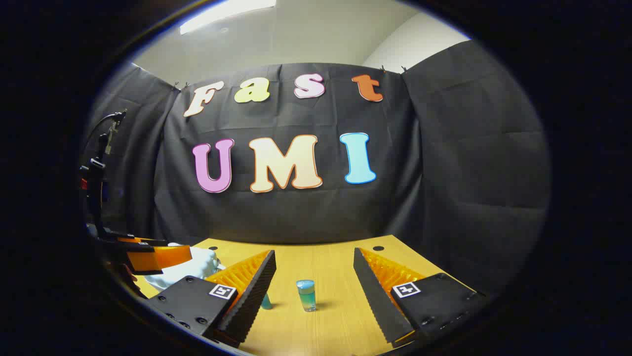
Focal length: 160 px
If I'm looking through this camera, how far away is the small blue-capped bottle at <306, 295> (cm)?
About 28.2 cm from the camera.

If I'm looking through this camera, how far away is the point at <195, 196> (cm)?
About 77.2 cm from the camera.

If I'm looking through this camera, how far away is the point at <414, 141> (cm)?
About 85.9 cm from the camera.

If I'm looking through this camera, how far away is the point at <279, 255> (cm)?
About 67.4 cm from the camera.

